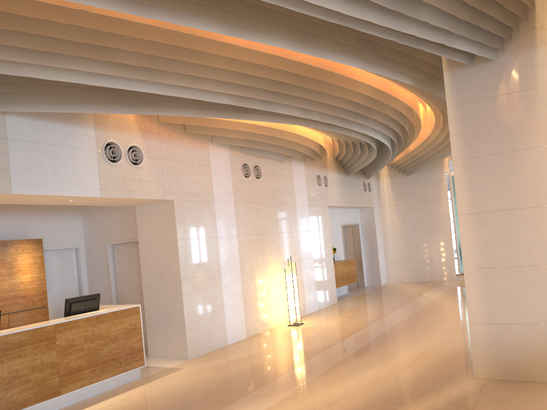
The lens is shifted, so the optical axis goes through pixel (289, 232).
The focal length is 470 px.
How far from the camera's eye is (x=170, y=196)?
24.9ft

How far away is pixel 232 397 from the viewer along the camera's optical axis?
5551 millimetres

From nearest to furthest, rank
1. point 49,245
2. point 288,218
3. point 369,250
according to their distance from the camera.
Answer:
point 49,245 < point 288,218 < point 369,250

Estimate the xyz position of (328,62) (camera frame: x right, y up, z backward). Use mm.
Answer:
(506, 2215, -6164)

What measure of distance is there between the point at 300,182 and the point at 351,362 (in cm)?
576

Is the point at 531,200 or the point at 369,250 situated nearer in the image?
the point at 531,200

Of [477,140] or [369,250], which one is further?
[369,250]

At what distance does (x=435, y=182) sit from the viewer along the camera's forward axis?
15.2 meters

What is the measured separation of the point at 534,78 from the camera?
5.00 m

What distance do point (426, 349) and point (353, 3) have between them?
491cm

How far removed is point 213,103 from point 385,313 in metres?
6.09

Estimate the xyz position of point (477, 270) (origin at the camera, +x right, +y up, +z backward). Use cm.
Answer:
(212, -43, -535)

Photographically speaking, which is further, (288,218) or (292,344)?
(288,218)

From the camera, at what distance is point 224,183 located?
8.85 metres

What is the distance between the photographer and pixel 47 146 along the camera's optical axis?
5.85 metres

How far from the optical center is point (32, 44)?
165 inches

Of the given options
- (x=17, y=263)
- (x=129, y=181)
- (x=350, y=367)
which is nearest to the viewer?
(x=350, y=367)

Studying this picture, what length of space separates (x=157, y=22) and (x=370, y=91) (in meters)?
3.69

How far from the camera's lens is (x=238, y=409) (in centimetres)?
512

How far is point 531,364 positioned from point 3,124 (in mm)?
6456

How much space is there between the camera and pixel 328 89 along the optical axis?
6.58 m

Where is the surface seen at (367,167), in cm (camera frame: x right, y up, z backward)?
(235, 196, -1437)

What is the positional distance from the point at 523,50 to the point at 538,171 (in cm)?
130
